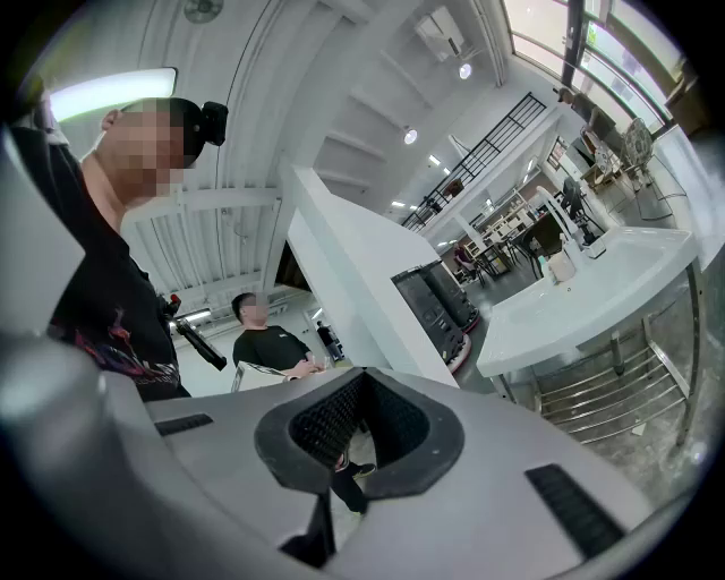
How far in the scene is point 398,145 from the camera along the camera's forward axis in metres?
5.862

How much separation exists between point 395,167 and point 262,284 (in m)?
6.939

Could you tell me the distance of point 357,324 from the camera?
1762 millimetres

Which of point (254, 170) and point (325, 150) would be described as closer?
point (254, 170)

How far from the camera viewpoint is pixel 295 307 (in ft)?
14.411

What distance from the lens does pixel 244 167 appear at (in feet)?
4.174

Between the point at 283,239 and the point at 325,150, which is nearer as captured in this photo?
the point at 283,239

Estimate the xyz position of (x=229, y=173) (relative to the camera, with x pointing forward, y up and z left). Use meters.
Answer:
(1.229, 1.050, 1.315)

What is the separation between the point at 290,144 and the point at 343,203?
2128mm

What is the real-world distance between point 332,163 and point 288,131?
5.220 m

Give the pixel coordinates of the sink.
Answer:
(589,298)

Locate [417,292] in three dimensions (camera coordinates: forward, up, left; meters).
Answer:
(1.606, -0.098, -0.496)

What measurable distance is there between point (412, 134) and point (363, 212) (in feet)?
12.141

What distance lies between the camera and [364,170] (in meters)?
6.458

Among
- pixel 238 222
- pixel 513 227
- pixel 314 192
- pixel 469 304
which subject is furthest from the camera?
pixel 513 227

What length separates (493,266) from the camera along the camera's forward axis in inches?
154.16

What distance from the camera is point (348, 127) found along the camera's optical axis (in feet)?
14.620

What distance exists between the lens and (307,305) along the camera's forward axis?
15.167 ft
